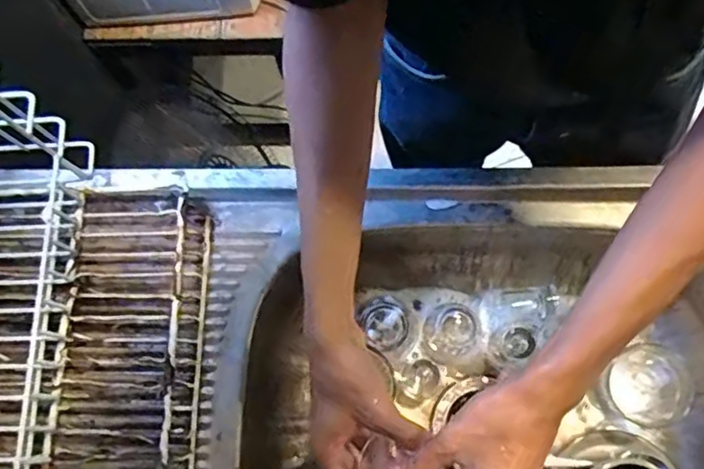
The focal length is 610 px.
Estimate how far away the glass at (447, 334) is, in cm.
64.7
